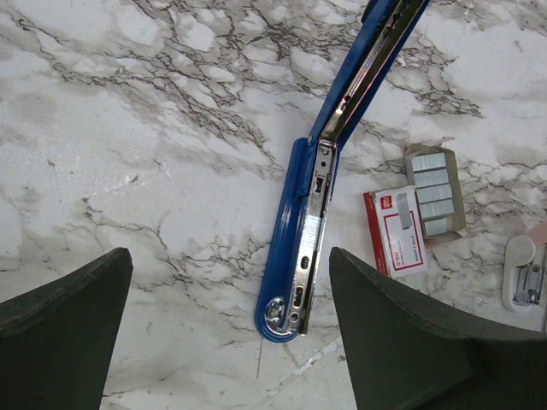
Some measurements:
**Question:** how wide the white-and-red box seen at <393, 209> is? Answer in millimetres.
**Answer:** 40 mm

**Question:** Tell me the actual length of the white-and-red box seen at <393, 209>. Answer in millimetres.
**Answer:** 67 mm

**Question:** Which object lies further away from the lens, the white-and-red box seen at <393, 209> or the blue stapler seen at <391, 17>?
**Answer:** the white-and-red box

